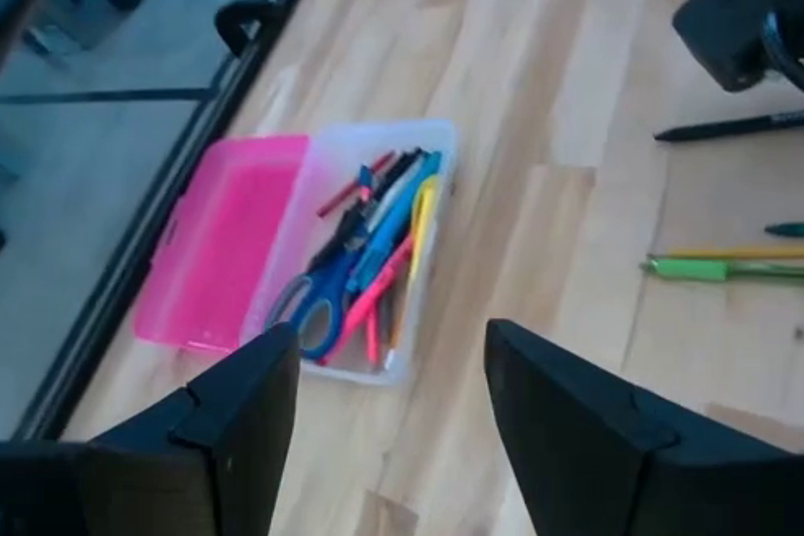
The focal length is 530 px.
If an object sitting exactly at the photo's centre swapped places with the dark green pen at (795, 228), which way would the dark green pen at (795, 228) move, right or left?
Left
Which direction word would mislead someone about where the dark green pen at (795, 228) is relative to the scissors at (315, 291), left or right?
Left
